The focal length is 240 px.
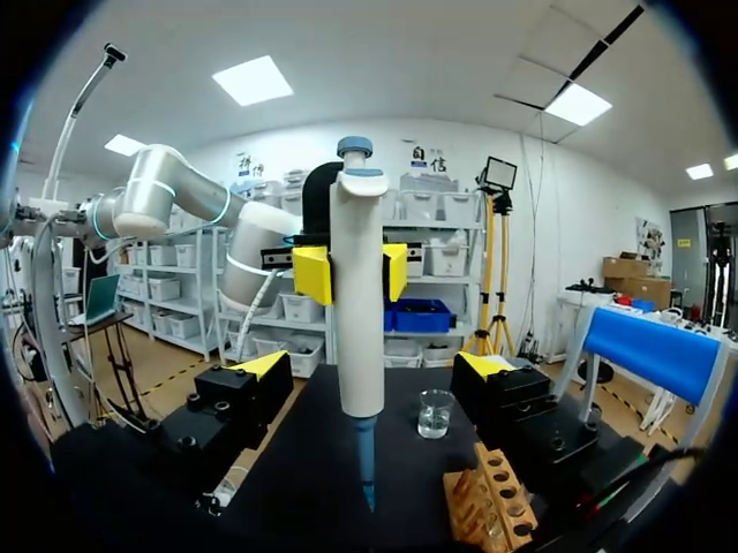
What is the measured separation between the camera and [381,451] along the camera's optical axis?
34.1 cm

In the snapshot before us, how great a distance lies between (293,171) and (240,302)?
181.9 centimetres

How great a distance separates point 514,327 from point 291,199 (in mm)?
2552

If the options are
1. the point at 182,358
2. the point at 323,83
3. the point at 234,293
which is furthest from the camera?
the point at 182,358

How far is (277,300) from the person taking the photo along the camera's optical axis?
1932 mm

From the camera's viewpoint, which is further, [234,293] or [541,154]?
[541,154]

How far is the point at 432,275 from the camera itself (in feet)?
5.883

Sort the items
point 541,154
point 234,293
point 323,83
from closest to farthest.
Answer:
1. point 234,293
2. point 323,83
3. point 541,154

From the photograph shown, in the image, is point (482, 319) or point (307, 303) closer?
point (482, 319)

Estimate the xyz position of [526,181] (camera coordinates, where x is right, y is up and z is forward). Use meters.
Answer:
(1.717, 0.994, 2.229)

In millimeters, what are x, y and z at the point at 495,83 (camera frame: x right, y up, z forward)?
(1053, 1619, 1455)

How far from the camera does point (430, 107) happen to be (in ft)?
6.679

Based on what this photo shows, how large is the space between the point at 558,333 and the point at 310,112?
373.9 centimetres

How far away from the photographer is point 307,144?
2.360 meters

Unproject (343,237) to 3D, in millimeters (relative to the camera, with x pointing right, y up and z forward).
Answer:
(-13, 14, 103)

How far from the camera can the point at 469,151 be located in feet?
7.408

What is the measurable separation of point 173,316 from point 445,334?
301.9 cm

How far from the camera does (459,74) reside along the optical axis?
1.443 meters

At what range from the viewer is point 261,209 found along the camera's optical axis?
0.329 metres

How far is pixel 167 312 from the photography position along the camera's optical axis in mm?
2232

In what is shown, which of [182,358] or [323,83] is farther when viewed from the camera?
[182,358]

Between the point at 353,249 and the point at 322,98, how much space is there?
98.64 inches

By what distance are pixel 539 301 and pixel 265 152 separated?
11.634 feet
